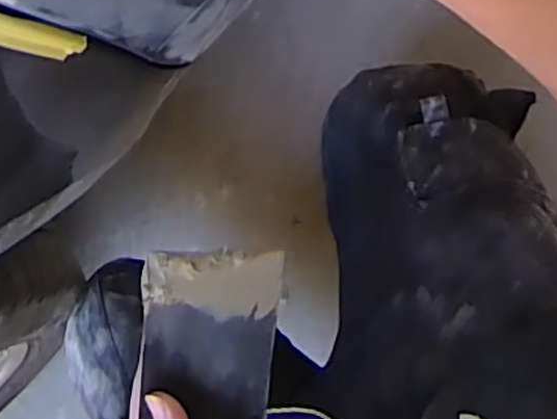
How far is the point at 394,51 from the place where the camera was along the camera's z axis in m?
0.936

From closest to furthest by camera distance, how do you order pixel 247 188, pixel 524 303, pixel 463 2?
pixel 463 2
pixel 524 303
pixel 247 188

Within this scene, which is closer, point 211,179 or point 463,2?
point 463,2

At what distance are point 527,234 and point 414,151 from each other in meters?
0.116

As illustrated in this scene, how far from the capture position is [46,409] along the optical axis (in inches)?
40.03

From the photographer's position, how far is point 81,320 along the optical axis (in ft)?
2.456

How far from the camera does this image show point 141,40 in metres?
0.430

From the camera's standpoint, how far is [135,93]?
526 millimetres

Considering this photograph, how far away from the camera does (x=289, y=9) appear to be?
0.912 metres

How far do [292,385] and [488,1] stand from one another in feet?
1.359

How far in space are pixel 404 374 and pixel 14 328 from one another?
1.071 ft

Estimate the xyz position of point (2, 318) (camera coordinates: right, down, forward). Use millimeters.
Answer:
(-221, 88, 598)

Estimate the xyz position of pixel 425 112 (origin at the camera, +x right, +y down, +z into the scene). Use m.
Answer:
(0.130, -0.086, 0.678)

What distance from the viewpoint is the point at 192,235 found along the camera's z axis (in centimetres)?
98.6

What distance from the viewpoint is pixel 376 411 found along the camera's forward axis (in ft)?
2.118

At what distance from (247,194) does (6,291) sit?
1.382 feet

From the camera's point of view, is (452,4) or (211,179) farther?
(211,179)

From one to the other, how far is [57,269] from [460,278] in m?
0.358

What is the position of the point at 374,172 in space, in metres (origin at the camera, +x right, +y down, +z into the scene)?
(0.088, -0.035, 0.703)

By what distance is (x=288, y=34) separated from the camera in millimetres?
920

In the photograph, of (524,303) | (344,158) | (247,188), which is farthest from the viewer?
(247,188)

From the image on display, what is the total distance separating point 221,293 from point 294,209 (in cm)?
55.6
